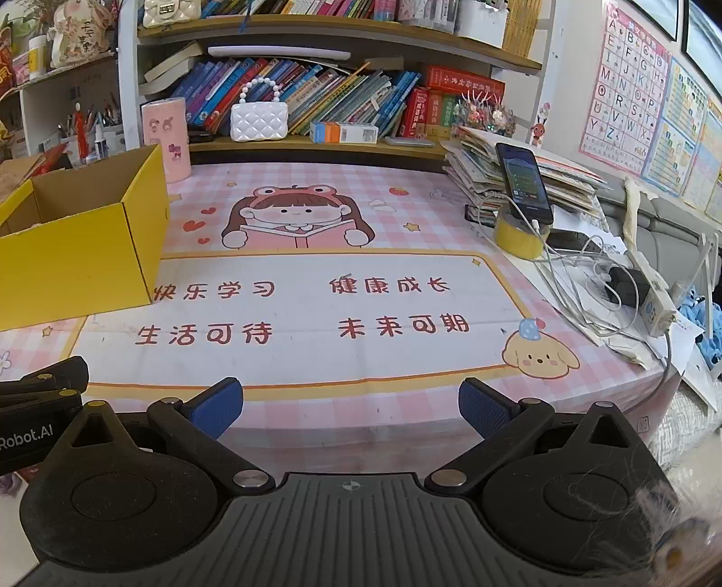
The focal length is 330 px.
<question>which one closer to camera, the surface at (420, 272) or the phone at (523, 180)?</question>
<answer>Closer: the surface at (420, 272)</answer>
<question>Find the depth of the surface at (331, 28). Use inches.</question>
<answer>Roughly 21.9in.</answer>
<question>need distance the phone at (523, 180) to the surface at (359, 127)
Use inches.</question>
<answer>That's roughly 15.0in.</answer>
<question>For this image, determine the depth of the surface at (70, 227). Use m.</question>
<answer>About 0.222m.</answer>
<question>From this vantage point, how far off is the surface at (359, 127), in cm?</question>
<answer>I'd estimate 67.4cm.</answer>
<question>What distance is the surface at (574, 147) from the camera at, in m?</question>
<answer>I'd estimate 0.970m.</answer>
